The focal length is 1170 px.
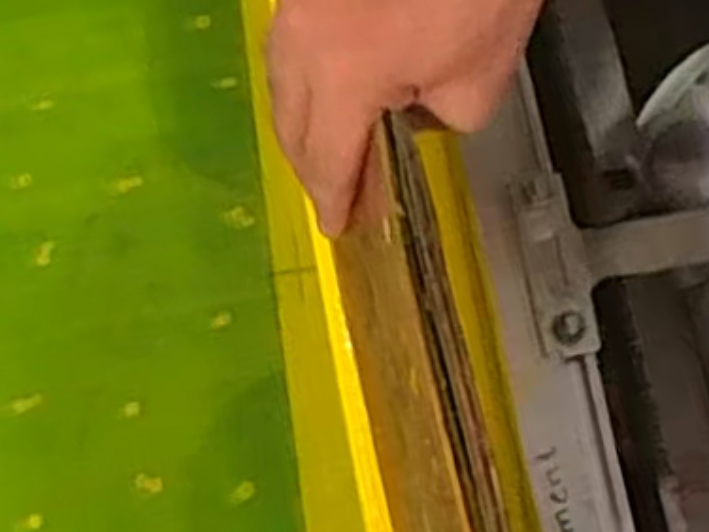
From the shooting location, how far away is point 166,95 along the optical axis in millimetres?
565

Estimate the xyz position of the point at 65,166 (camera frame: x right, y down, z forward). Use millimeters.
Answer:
(-135, -46, 552)

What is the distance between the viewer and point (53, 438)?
0.507 m

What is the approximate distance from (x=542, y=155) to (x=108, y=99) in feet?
0.687

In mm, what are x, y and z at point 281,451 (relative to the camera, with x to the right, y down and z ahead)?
(-31, 80, 506)

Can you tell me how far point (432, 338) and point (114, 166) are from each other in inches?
8.93

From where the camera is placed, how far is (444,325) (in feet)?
1.262

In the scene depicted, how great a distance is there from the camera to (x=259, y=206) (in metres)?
0.545

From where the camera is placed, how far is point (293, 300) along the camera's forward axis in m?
0.530

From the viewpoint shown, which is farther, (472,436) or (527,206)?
(527,206)

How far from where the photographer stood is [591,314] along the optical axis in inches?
19.36

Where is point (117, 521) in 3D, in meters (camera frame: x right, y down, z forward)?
(-0.099, 0.107, 0.494)

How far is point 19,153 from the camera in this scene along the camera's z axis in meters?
0.553

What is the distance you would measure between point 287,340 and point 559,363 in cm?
12.1

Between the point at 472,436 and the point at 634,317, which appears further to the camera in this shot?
the point at 634,317

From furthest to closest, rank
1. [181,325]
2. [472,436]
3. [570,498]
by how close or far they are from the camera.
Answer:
1. [181,325]
2. [570,498]
3. [472,436]

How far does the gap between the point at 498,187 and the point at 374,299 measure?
10.9cm

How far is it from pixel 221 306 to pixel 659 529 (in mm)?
210

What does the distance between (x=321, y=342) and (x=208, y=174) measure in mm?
97

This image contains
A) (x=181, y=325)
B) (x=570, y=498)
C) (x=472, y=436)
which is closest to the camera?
(x=472, y=436)

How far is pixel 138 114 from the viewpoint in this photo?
56.1 centimetres

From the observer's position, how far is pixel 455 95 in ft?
1.359

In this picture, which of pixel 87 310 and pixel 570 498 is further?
pixel 87 310
